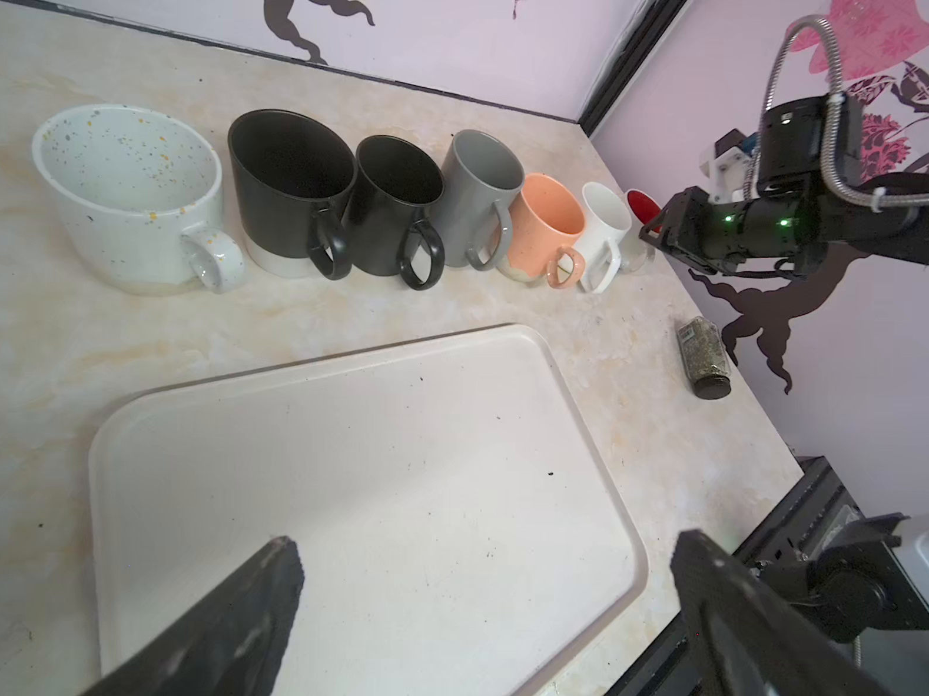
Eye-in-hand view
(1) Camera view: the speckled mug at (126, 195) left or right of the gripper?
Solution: Left.
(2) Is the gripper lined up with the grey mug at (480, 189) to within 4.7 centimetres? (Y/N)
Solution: Y.
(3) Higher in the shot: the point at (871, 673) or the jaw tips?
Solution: The jaw tips.
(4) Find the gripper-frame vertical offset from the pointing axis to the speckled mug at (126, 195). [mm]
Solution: Up by 42 millimetres.
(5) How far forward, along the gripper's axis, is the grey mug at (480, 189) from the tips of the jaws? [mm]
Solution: 328 millimetres.
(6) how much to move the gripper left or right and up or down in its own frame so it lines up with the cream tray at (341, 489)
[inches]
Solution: Left by 4.1 inches, then down by 5.5 inches.
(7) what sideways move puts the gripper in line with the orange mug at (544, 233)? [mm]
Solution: Right by 69 millimetres.
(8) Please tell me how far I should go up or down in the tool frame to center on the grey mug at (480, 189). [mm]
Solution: Up by 36 millimetres.
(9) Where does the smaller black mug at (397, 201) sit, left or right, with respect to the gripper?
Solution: Left.
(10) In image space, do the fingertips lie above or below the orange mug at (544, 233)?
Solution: Below.
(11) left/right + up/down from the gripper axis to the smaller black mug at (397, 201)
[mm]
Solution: Left by 69 millimetres, then up by 34 millimetres.
